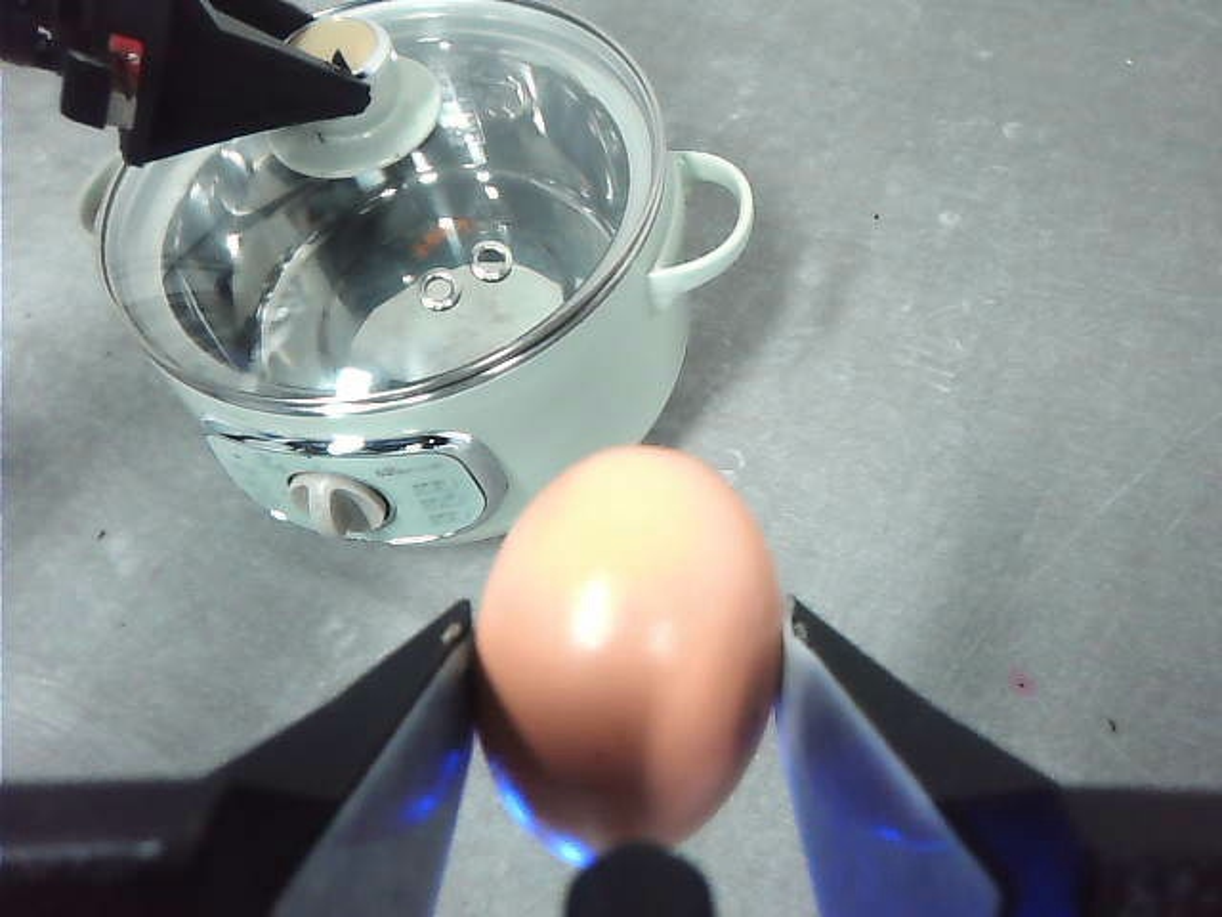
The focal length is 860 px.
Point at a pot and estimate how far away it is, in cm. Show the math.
Pixel: (571, 411)
Edge pixels: (204, 433), (654, 94)
Apparent size = √((654 - 204)² + (433 - 94)²) = 563 px
Physical size ≈ 23.3 cm
Depth = focal length · physical size / apparent size = 860 · 23.3 / 563 = 35.6 cm
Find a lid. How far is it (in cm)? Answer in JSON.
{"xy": [287, 266], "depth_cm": 45.6}
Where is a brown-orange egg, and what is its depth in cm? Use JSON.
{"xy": [631, 629], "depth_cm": 10.1}
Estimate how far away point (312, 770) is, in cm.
8.1
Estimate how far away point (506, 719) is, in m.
0.11
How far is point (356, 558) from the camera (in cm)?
43.1
